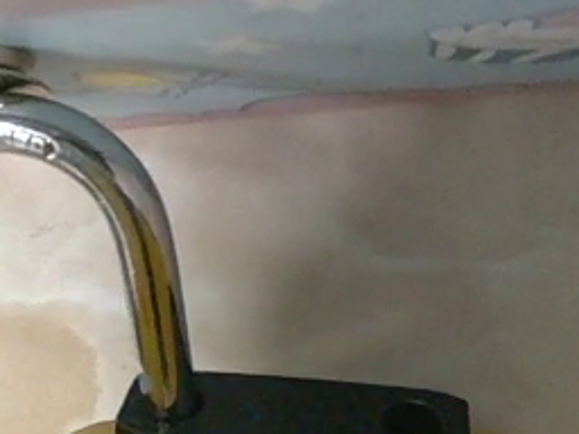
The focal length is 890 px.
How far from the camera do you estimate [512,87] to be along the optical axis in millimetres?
95

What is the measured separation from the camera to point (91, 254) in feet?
0.390

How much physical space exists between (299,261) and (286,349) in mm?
11

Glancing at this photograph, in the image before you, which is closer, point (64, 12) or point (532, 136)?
point (64, 12)

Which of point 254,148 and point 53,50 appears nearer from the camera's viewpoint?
point 53,50

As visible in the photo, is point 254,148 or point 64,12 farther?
point 254,148

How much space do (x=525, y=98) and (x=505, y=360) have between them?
2.8 centimetres

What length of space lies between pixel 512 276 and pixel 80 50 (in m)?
0.053

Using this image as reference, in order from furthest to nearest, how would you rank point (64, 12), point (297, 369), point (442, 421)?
point (297, 369), point (442, 421), point (64, 12)

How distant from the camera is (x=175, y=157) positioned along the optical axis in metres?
0.114

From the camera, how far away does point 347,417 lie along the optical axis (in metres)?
0.082

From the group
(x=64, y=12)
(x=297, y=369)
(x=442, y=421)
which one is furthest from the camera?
(x=297, y=369)

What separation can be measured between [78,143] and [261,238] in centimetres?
4.1

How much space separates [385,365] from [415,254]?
0.043 ft

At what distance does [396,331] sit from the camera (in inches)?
4.03

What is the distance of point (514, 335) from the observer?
97 mm

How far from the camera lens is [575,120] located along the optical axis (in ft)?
0.309

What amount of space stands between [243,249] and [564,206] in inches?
1.51

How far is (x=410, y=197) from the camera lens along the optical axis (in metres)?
0.102

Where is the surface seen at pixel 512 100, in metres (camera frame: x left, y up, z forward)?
(-0.024, 0.013, 0.097)

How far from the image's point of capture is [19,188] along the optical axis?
12.4cm

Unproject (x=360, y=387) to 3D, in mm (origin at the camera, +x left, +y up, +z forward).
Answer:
(-7, -16, 87)

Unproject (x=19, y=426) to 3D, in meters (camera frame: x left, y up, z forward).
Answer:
(0.037, -0.029, 0.124)
